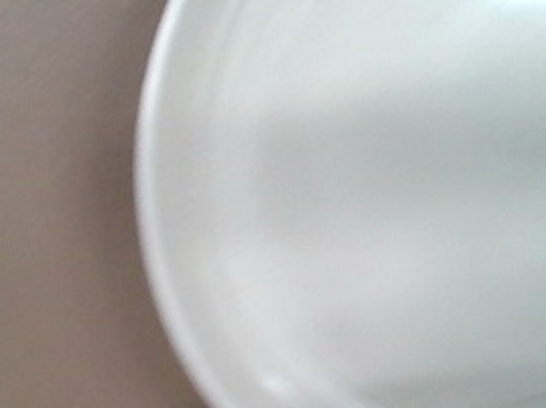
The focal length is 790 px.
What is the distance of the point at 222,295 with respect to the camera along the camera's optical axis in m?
0.198

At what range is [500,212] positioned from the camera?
211mm

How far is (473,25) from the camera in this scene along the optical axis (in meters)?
0.203

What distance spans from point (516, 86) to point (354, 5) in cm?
4.6

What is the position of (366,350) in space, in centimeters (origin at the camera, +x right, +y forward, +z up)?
(2.5, 21.3, -4.0)

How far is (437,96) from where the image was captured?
0.673ft

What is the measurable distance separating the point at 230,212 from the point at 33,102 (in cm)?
5.8

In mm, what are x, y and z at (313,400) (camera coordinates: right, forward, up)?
(11, 208, -53)

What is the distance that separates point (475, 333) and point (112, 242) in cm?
10.2

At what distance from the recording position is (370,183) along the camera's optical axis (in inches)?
8.15

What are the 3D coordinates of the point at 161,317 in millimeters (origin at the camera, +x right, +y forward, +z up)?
(-31, 213, -31)

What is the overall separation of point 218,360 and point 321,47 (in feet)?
0.266

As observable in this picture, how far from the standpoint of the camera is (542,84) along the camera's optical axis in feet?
0.679

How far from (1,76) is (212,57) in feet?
0.183

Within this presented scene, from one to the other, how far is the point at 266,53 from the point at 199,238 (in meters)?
0.048

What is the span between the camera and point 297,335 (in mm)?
209

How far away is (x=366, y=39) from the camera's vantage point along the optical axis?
201 millimetres

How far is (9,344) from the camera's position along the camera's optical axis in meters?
0.211
